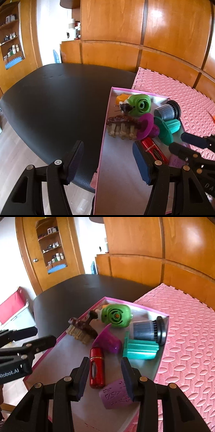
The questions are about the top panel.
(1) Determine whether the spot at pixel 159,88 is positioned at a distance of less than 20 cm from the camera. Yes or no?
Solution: no
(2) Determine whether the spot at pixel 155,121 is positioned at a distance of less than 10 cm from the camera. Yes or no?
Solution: no
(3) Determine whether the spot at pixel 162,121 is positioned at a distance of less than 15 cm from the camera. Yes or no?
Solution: no
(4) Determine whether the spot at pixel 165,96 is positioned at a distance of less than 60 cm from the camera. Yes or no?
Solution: yes
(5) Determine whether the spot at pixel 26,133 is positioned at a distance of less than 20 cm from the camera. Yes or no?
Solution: no
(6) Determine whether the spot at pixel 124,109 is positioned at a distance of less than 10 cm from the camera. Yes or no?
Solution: no
